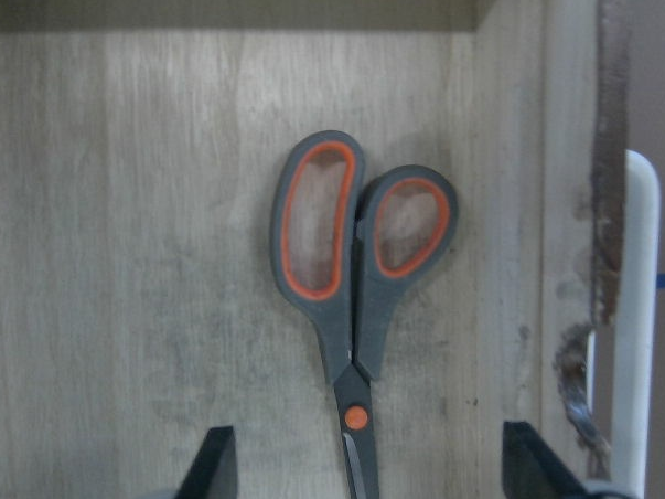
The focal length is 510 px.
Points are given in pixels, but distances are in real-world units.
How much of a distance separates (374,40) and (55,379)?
7.46 inches

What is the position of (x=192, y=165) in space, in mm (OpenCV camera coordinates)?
(-56, -34, 206)

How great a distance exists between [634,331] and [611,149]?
82 millimetres

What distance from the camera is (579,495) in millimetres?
109

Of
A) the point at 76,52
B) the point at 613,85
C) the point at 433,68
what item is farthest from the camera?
the point at 433,68

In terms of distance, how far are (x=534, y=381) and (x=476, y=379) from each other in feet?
0.135

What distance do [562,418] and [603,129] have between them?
10.1 centimetres

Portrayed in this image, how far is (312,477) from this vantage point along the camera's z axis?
22.5 cm

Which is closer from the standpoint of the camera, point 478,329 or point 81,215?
point 81,215

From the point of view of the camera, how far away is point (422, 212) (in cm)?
22.2

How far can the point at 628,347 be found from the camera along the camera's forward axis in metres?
0.204

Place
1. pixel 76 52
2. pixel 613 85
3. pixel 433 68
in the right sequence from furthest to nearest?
pixel 433 68
pixel 76 52
pixel 613 85

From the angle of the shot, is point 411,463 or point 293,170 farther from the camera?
point 411,463

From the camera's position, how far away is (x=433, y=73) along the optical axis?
217 mm

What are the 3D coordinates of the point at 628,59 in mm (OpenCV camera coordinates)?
(90, -58, 157)

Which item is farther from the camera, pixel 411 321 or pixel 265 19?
pixel 411 321

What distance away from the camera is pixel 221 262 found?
21.1 centimetres

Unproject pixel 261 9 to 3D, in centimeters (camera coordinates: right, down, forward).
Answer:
(-2.8, -9.5, 20.4)

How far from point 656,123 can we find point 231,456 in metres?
0.324

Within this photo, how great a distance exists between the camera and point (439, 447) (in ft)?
0.763

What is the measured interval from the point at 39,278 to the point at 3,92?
0.073 meters

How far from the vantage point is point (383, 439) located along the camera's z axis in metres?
0.228

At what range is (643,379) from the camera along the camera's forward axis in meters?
0.202
